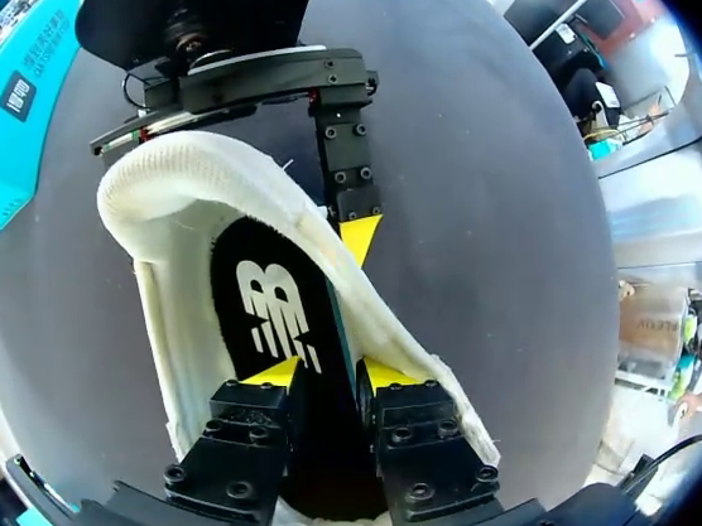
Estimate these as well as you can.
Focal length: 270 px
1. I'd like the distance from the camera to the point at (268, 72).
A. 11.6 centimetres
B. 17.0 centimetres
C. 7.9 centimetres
C
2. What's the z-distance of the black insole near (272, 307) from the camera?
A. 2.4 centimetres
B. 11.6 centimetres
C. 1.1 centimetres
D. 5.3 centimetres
B
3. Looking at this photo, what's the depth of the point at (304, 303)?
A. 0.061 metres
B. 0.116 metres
B
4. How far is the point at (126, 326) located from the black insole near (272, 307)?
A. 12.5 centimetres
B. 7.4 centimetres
A
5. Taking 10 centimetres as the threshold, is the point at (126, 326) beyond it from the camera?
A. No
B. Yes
B
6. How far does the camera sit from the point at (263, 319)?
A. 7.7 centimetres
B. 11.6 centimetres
B
